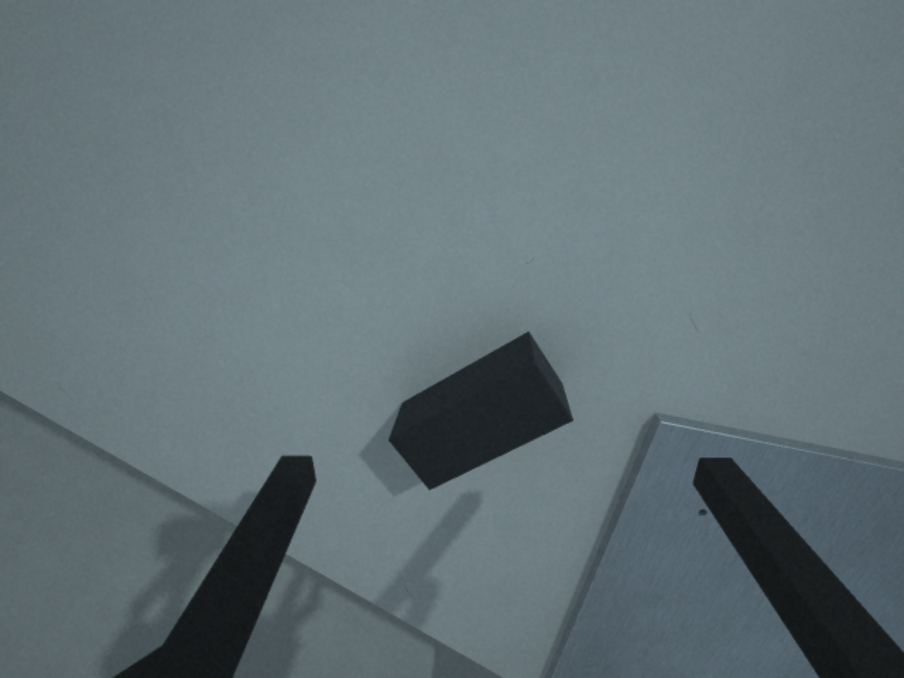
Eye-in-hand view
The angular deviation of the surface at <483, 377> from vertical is 0°.
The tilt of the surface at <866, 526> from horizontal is 0°.
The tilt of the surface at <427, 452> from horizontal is 0°.
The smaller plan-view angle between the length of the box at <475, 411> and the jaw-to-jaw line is 33°.
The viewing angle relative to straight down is 23°.
